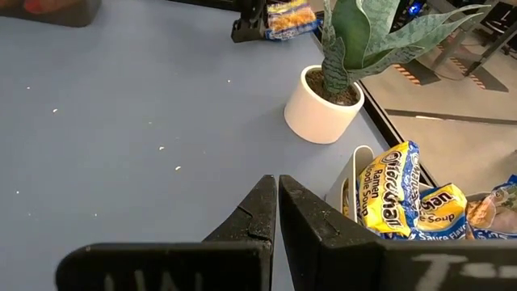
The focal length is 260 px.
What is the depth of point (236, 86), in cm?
43.6
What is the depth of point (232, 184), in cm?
31.5
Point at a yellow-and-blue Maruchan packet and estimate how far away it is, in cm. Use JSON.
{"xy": [388, 197], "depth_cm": 23.7}
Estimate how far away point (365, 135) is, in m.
0.448
